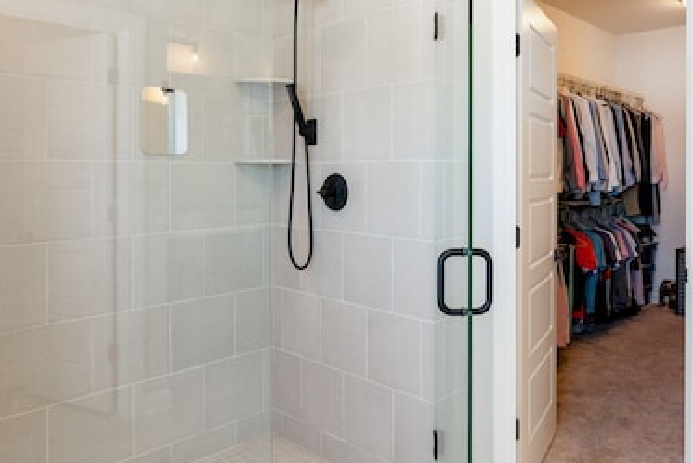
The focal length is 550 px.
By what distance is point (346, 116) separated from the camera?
2255mm

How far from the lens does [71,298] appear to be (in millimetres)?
2080

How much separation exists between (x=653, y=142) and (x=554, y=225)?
294 centimetres

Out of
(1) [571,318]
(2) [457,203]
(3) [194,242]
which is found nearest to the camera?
(2) [457,203]

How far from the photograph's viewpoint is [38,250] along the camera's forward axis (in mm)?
2010

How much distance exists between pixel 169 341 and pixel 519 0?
6.11 ft

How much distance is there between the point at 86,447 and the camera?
2.13 m

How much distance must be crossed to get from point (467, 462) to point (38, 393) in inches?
58.4

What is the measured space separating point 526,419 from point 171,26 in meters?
2.03

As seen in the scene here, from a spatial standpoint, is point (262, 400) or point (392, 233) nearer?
point (392, 233)

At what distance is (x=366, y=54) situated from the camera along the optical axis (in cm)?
216

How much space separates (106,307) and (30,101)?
76 cm

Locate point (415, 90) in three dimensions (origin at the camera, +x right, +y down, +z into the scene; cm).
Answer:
(26, -53, 201)

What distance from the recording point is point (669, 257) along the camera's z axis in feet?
16.3

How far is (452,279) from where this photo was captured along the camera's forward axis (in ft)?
6.30

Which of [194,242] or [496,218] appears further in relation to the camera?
[194,242]

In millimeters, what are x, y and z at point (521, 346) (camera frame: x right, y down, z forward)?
(662, 430, 2042)

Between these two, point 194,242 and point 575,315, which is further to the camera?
point 575,315

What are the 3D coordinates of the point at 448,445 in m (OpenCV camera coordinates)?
(0.33, 0.68, 1.78)

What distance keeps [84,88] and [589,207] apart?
3816 mm

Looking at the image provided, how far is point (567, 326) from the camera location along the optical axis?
349 cm

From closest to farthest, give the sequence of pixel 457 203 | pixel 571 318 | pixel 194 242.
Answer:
pixel 457 203 < pixel 194 242 < pixel 571 318

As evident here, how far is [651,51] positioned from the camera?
16.2 feet
